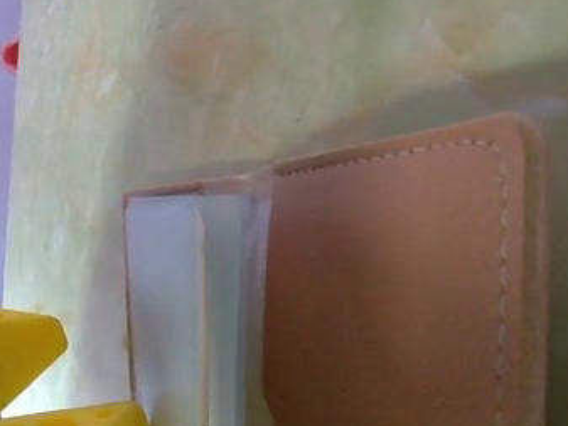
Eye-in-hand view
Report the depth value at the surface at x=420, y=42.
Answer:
About 10.7 cm
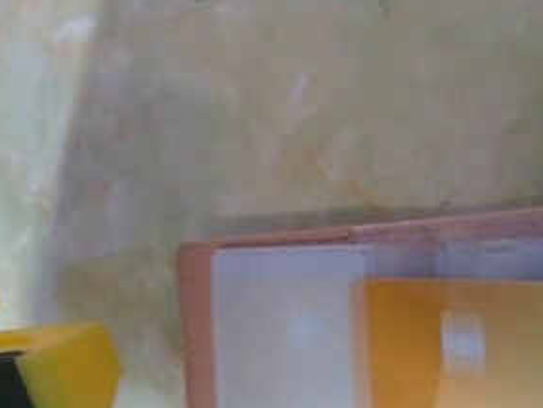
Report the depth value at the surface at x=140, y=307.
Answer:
About 21.7 cm
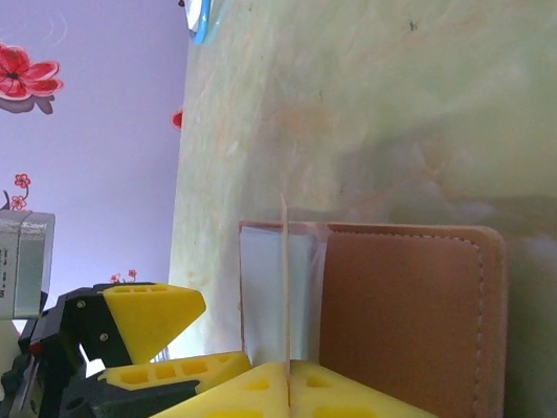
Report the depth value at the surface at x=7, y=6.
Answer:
About 53.7 cm
